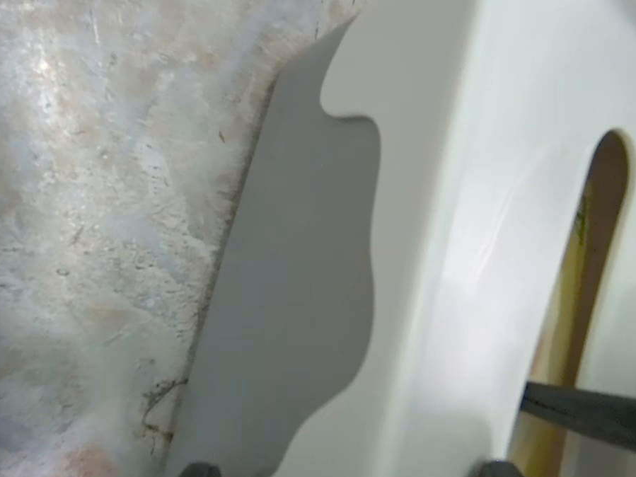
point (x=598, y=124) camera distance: 102 millimetres.
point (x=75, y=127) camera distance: 111 millimetres.
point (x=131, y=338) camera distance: 121 millimetres.
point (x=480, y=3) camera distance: 78 millimetres.
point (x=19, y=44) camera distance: 105 millimetres.
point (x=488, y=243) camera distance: 84 millimetres.
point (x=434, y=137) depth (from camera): 76 millimetres.
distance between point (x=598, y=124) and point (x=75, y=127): 118 millimetres.
